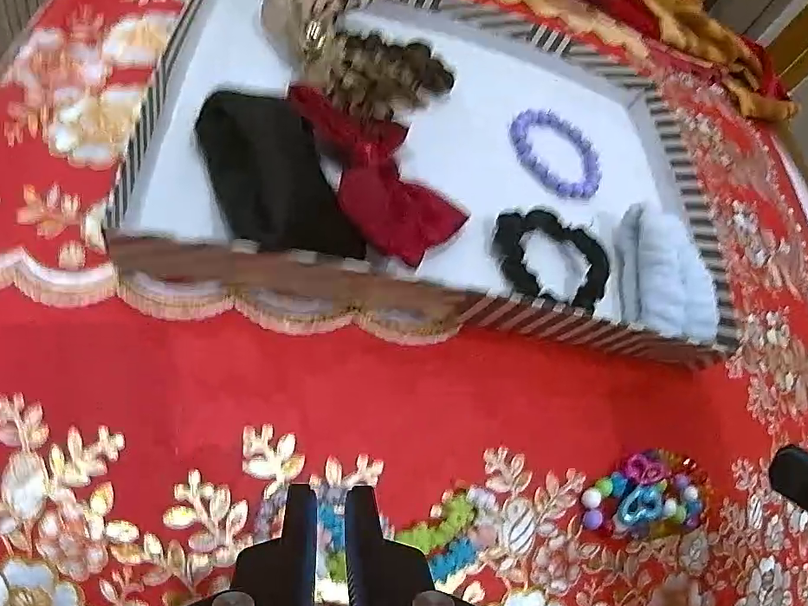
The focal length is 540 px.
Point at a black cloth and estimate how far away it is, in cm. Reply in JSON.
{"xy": [271, 175], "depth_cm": 19.1}
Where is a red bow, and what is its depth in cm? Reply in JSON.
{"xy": [393, 191], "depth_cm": 22.5}
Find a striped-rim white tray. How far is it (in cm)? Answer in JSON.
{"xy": [580, 324], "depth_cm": 22.2}
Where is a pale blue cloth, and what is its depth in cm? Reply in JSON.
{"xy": [665, 278], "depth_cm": 23.9}
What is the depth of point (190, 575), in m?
0.188
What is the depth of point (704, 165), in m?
0.350
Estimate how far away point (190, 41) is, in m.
0.250
